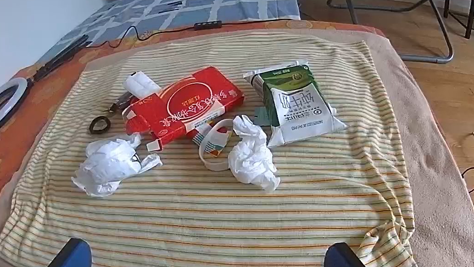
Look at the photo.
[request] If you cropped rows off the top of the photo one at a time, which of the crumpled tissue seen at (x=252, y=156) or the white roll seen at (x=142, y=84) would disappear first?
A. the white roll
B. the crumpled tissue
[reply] A
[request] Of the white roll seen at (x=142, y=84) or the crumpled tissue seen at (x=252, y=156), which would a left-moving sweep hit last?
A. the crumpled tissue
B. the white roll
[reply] B
